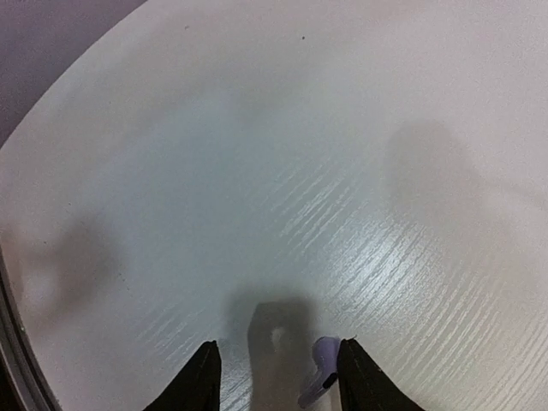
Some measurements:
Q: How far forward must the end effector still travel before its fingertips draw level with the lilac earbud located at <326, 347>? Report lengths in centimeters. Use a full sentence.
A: The forward distance from the fingertips along the gripper's pointing direction to the lilac earbud located at <326, 347> is 1.2 centimetres.
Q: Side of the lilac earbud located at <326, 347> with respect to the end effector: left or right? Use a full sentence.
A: The lilac earbud located at <326, 347> lies to the gripper's right.
